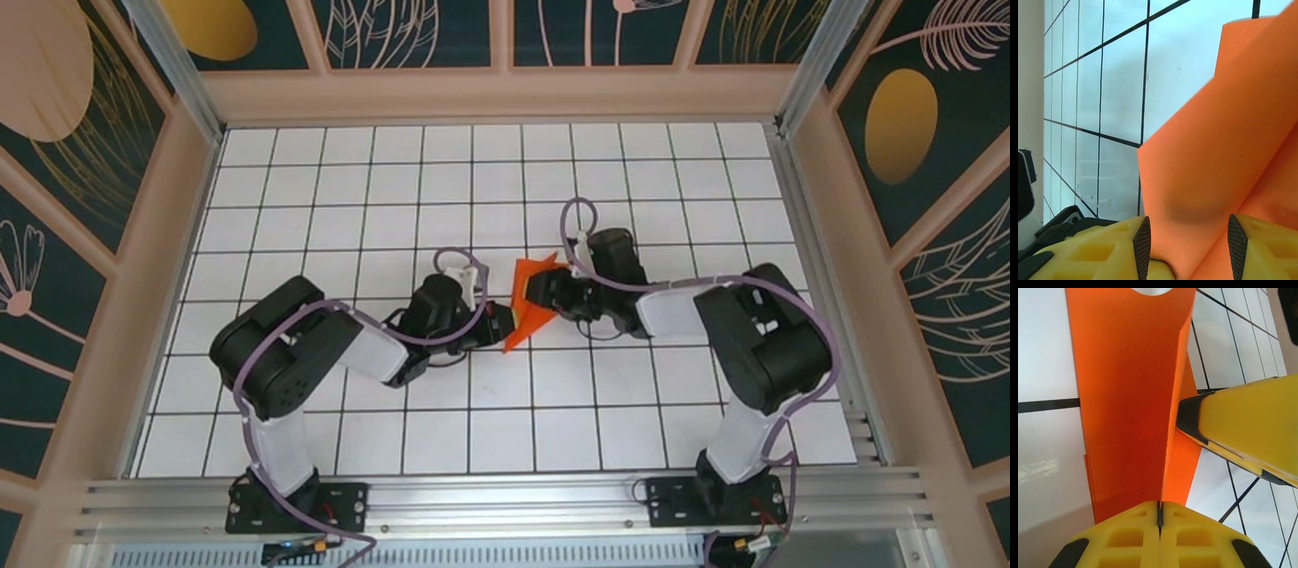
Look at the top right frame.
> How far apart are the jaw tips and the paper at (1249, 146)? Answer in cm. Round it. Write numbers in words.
four centimetres
